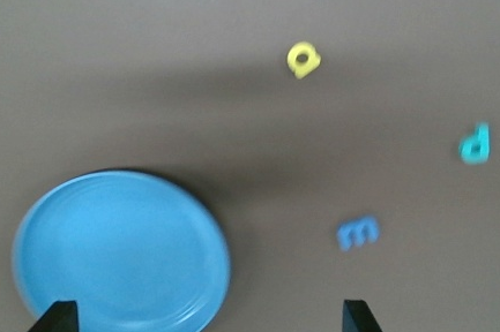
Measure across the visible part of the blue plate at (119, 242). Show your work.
Physical size ~ 19.7 cm
Edge pixels: (37, 201), (208, 321)
Size in pixels = sqrt((208 - 37)**2 + (321 - 201)**2) = 209 px
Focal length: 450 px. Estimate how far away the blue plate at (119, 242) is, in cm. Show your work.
Depth = focal length * physical size / size in pixels = 450 * 19.7 / 209 = 42.4 cm
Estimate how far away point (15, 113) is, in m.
0.398
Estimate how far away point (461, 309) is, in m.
0.467
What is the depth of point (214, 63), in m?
0.388
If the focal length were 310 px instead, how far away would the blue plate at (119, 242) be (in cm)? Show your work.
Depth = focal length * physical size / size in pixels = 310 * 19.7 / 209 = 29.2 cm
